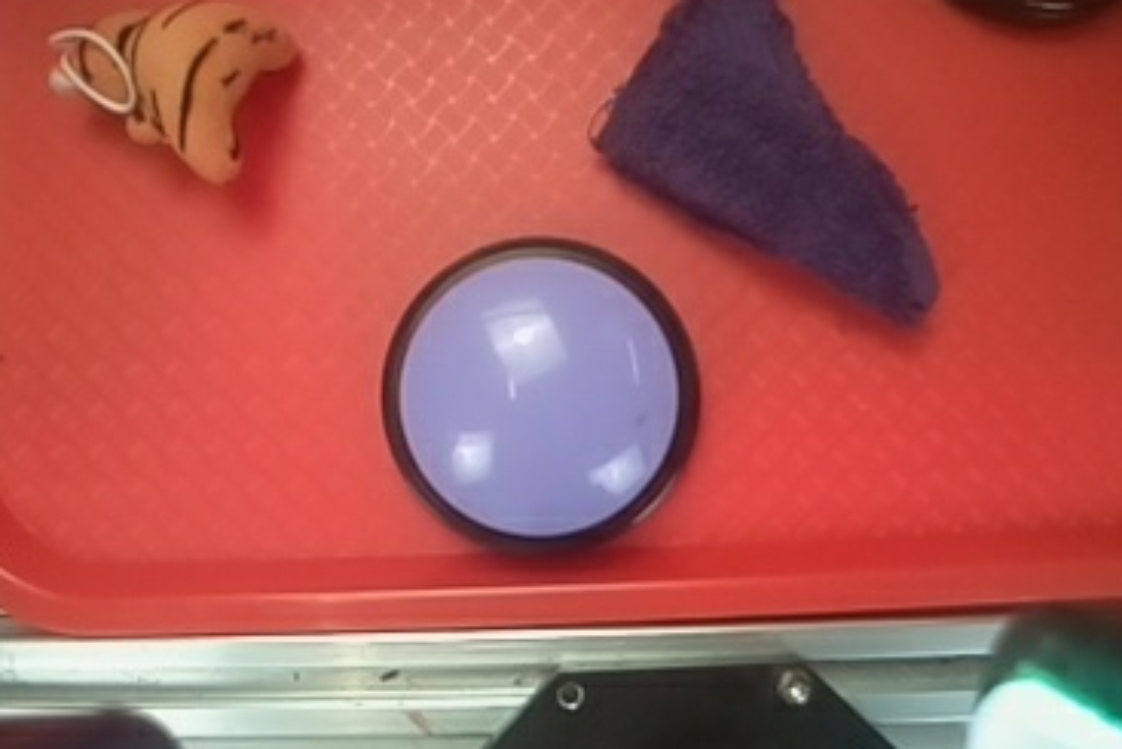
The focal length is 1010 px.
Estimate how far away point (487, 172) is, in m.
0.295
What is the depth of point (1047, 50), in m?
0.299
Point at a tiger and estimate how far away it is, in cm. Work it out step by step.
Pixel: (188, 74)
Endpoints: (128, 134), (194, 3)
Span in the image = √((194 - 128)² + (134 - 3)²) = 147 px
True span ≈ 4.1 cm
Depth = focal length × true span / span in the image = 1010 × 4.1 / 147 = 28.2 cm
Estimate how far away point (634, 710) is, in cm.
27.3
